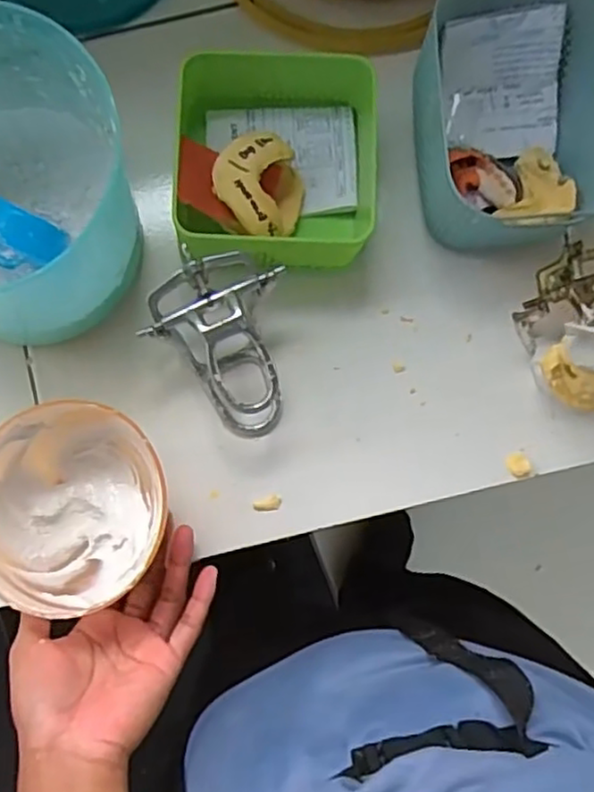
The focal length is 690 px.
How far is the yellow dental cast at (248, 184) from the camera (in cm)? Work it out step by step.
Edges: (257, 131), (257, 235)
Physical span ≈ 7.1 cm
Span in the image = 235 − 131 = 104 px
Depth = focal length × physical span / span in the image = 690 × 7.1 / 104 = 47.1 cm
